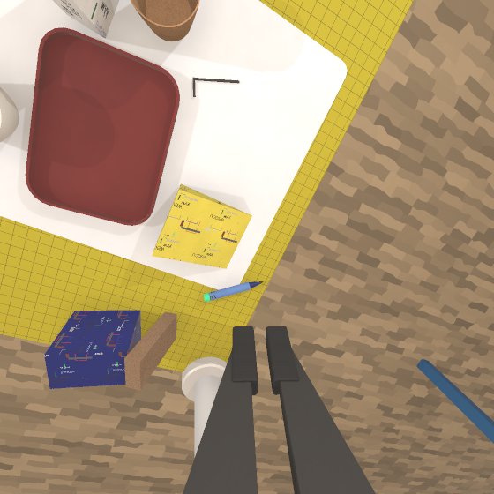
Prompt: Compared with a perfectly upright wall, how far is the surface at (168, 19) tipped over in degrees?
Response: 90°.

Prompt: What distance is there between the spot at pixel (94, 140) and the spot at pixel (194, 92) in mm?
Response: 138 mm.

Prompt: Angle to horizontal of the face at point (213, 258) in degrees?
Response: 24°.

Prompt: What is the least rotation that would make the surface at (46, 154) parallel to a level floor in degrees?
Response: 0°.

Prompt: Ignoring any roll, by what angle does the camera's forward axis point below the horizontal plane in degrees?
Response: 67°.

